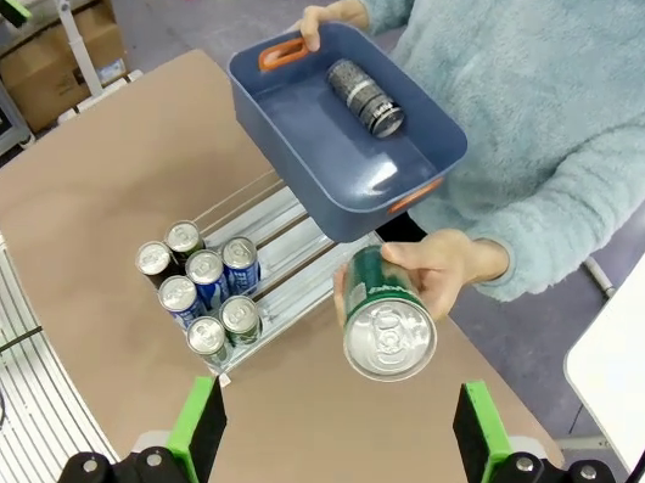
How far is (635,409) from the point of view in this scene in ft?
2.373

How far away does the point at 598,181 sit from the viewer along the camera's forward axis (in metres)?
0.470

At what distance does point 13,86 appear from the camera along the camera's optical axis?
1.506m

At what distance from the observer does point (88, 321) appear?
682 mm

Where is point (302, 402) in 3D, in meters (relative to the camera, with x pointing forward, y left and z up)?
(0.670, 0.033, -0.257)

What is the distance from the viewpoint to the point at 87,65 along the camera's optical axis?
1.658 metres

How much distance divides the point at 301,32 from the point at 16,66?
175.0cm

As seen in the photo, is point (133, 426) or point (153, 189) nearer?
point (133, 426)

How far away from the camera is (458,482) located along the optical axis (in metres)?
0.636

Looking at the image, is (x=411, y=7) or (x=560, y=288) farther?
(x=560, y=288)

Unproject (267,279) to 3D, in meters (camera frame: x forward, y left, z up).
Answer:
(0.740, 0.094, -0.064)

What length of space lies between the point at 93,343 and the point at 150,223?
24.2 cm

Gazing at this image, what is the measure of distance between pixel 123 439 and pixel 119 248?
337mm

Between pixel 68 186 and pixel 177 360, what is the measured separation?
1.397ft

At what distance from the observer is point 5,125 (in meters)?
1.589

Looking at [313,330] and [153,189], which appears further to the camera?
[153,189]

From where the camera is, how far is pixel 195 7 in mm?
2237

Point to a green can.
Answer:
[388,318]
